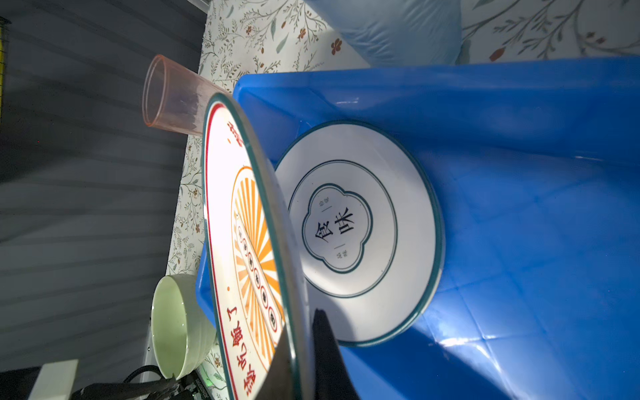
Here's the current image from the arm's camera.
The range from the camera to the emblem plate at (346,225) is 22.5 cm.
Seen from the camera, the spot at (209,199) lies at a depth of 21.1 cm.
In this image, the depth of the spot at (458,172) is roughly 18.3 cm.
The camera sees the spot at (361,97) at a depth of 16.1 cm.
